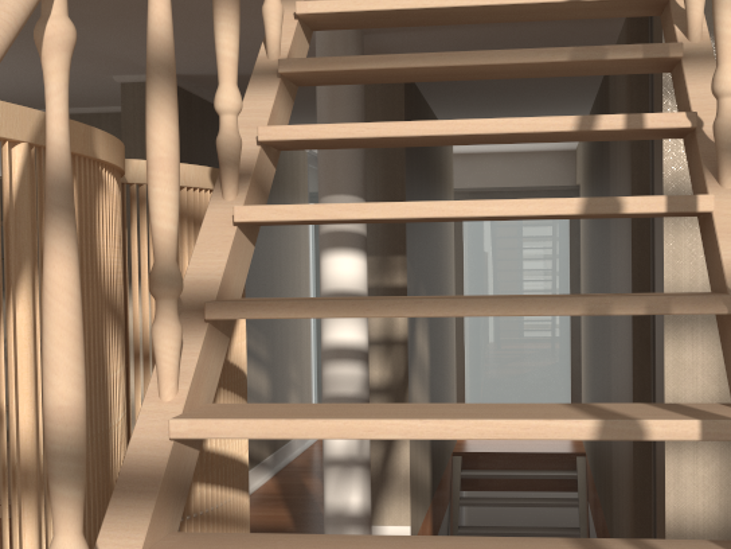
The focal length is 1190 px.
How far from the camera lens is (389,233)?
5.92 meters

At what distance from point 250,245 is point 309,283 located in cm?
749

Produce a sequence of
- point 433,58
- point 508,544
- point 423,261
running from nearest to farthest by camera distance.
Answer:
point 508,544, point 433,58, point 423,261

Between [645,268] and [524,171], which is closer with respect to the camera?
[645,268]

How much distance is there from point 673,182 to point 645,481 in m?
1.58

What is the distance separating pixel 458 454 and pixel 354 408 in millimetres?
7296

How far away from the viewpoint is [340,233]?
16.2 feet

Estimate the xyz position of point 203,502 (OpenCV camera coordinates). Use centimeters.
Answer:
(-37, 51, 267)

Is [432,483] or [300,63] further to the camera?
[432,483]

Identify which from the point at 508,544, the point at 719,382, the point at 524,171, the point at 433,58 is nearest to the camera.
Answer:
the point at 508,544

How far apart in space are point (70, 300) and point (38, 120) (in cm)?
39

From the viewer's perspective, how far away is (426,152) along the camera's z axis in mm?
7126

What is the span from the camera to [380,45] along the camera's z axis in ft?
17.6

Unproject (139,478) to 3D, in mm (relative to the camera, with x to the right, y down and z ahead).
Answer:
(-335, 301, 1754)

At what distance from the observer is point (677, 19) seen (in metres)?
2.67

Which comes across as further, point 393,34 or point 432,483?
point 432,483

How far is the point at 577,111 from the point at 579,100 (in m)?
0.50

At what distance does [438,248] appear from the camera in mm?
7952

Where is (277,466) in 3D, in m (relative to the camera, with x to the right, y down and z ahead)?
(-0.62, 1.36, 8.39)

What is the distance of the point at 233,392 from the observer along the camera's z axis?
2.84 m

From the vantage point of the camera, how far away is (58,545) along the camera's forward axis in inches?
57.2

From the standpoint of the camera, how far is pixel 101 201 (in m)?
2.00

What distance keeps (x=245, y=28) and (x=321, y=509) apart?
10.3 ft
